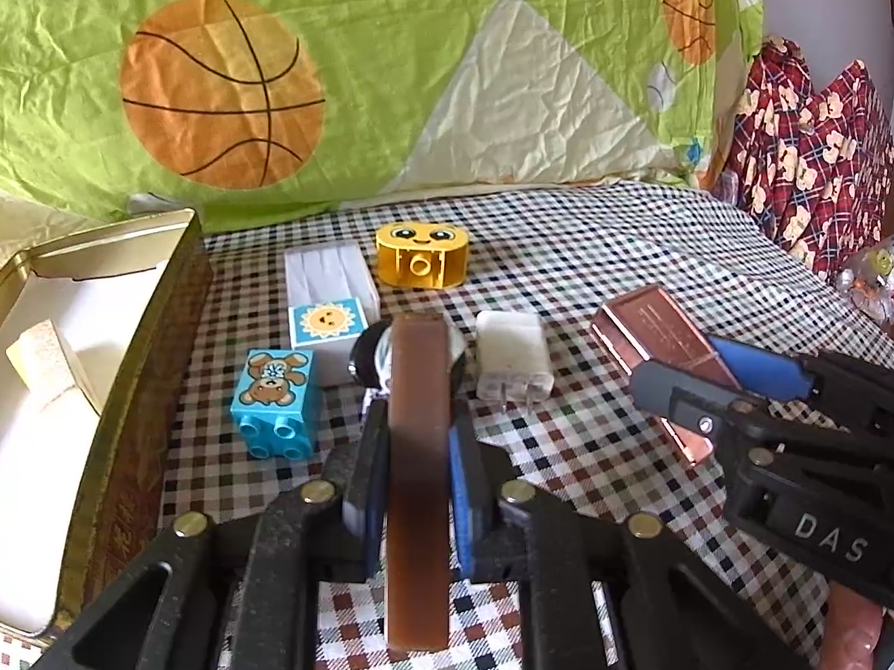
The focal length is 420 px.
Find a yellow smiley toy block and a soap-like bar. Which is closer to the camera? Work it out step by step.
Yellow smiley toy block: pixel (416, 255), depth ≈ 26.9 cm
Soap-like bar: pixel (416, 543), depth ≈ 9.3 cm
Comparison: 9.3 < 26.9
Closer: soap-like bar
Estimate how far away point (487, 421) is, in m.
0.188
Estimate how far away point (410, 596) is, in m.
0.087
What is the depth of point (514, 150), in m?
0.379
